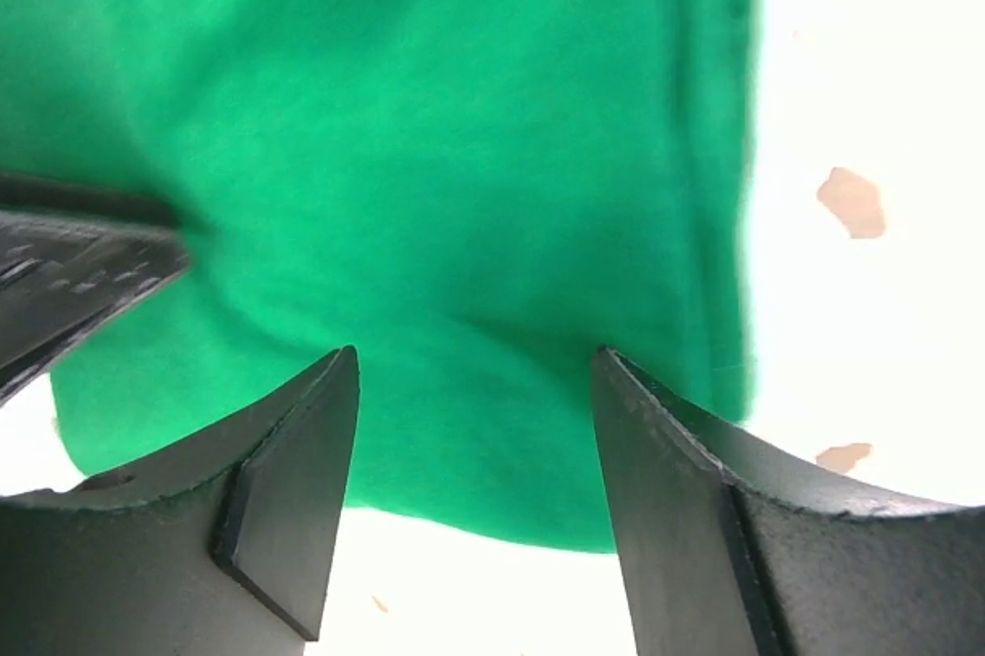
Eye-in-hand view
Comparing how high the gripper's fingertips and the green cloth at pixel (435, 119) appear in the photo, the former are lower.
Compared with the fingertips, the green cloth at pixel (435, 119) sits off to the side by 0.3 inches to the left.
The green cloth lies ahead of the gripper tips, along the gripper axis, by 1.6 inches.
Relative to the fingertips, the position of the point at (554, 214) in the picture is higher.
